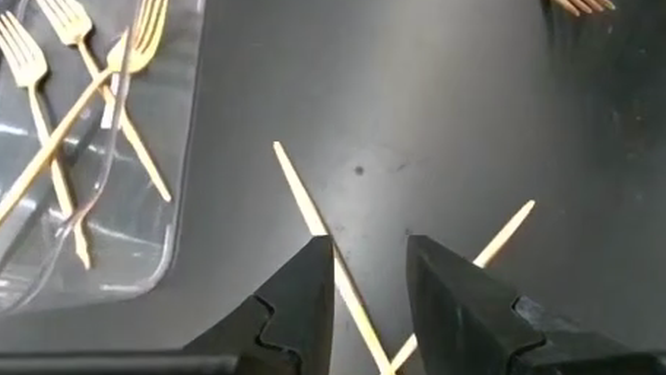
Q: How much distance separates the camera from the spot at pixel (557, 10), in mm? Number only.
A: 274
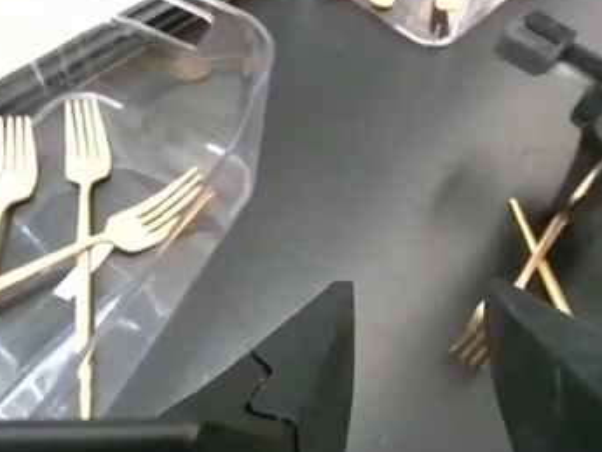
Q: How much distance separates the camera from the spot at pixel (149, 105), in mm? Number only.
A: 384
